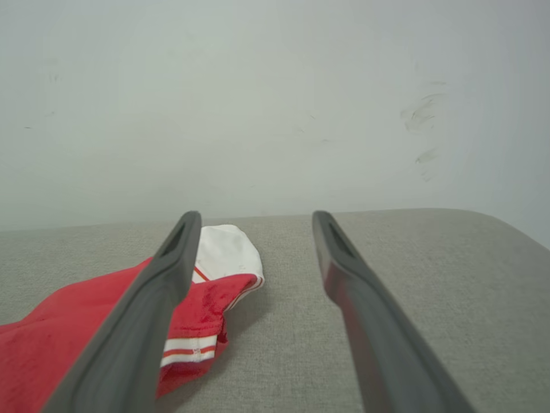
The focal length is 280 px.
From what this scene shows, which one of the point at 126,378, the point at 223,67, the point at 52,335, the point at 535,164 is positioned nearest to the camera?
the point at 126,378

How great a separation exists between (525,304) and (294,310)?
214 mm

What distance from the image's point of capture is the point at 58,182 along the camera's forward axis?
621 millimetres

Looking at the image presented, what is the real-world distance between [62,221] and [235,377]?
2.275ft

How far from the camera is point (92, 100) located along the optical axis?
545 mm

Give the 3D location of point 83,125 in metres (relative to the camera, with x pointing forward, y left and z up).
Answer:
(0.566, 0.412, 0.175)

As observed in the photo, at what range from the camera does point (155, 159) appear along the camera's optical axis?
1.969 ft

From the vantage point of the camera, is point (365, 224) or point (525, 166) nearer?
point (365, 224)

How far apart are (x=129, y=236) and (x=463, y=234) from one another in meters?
0.469

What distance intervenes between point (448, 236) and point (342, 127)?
296 millimetres

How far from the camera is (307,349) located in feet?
0.745

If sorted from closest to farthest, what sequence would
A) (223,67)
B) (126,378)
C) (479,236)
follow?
(126,378) → (479,236) → (223,67)

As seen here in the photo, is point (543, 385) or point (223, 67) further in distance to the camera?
point (223, 67)

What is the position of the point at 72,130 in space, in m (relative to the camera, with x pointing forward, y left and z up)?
(0.570, 0.442, 0.166)

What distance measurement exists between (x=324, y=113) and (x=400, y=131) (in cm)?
16.0

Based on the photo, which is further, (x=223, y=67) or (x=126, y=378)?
(x=223, y=67)

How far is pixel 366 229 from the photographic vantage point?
0.397 metres

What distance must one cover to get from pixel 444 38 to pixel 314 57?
23.4 cm

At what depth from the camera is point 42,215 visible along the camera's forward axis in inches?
26.02

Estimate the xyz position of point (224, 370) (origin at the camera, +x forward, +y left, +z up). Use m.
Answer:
(0.212, 0.039, -0.126)

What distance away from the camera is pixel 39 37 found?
0.493m

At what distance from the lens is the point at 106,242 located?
0.397 m

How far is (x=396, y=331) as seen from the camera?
6.5 cm
